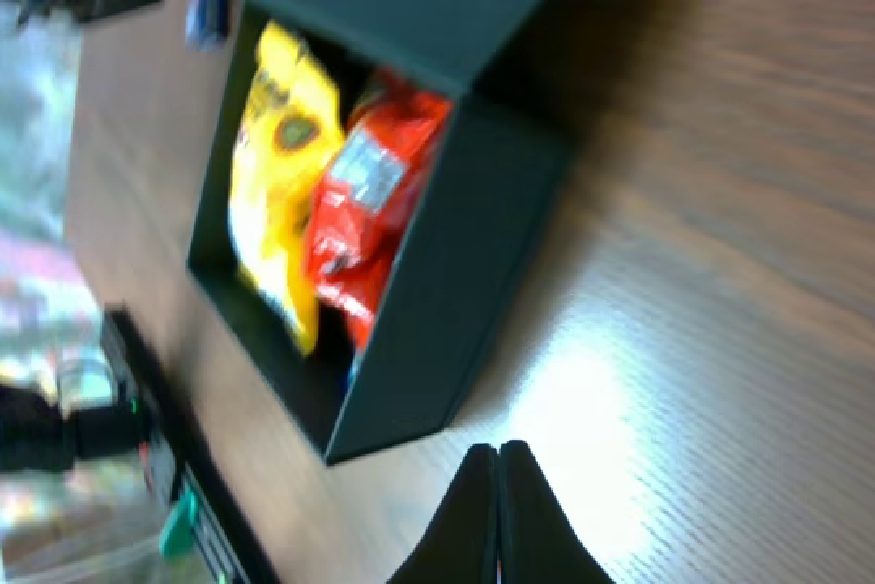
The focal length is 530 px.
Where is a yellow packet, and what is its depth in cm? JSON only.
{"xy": [292, 137], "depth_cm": 27.0}
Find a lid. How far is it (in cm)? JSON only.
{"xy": [433, 38], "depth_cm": 20.5}
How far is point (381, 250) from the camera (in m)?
0.275
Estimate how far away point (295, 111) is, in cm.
27.4
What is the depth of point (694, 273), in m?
0.216
